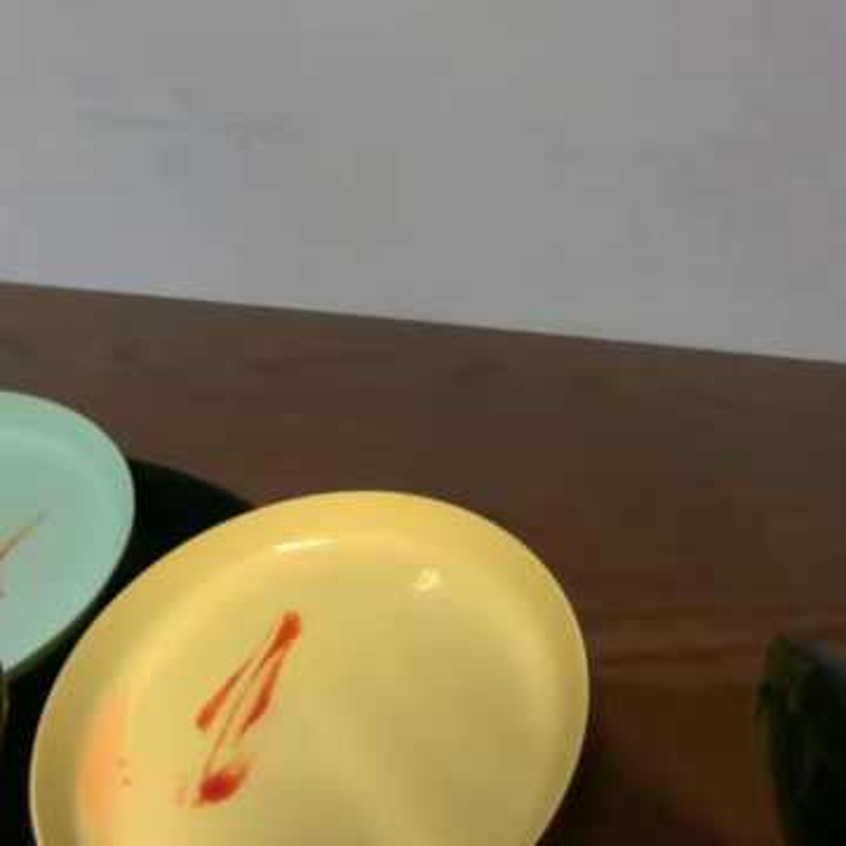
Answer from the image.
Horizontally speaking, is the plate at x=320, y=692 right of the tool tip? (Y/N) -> N
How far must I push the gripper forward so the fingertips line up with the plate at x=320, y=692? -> Something like 13.4 centimeters.
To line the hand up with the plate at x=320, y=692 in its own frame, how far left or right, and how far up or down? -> Shift 1.8 centimeters left and 12.9 centimeters down.
